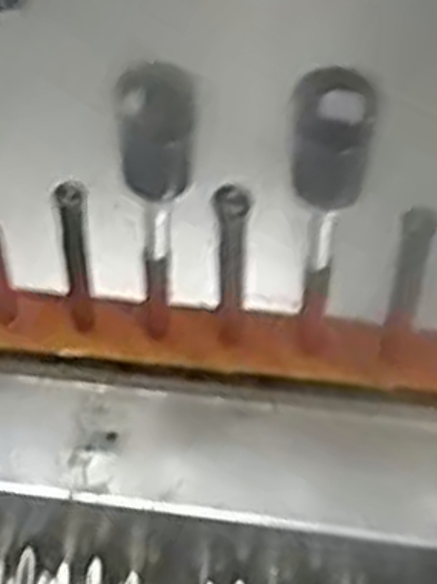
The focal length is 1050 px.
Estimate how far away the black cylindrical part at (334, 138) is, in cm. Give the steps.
Edges: (336, 65), (331, 211)
True size ≈ 7.6 cm
Apparent size = √((336 − 331)² + (211 − 65)²) = 146 px
Depth = focal length × true size ÷ apparent size = 1050 × 7.6 ÷ 146 = 54.7 cm
